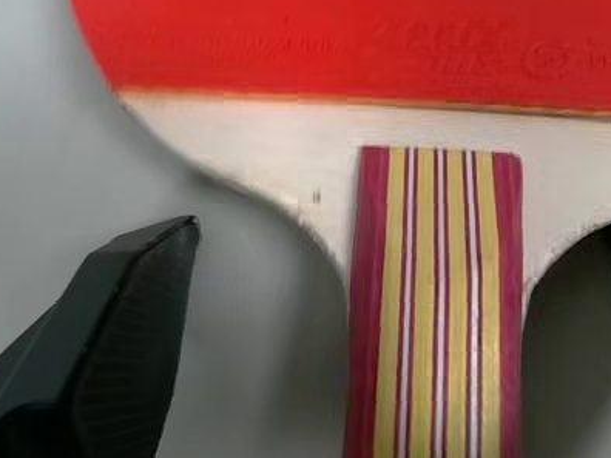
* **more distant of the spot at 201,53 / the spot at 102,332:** The spot at 201,53
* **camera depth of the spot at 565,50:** 9 centimeters
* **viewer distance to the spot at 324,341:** 10 centimeters
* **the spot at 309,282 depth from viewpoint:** 11 centimeters
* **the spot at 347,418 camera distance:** 8 centimeters
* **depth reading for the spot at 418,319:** 8 centimeters
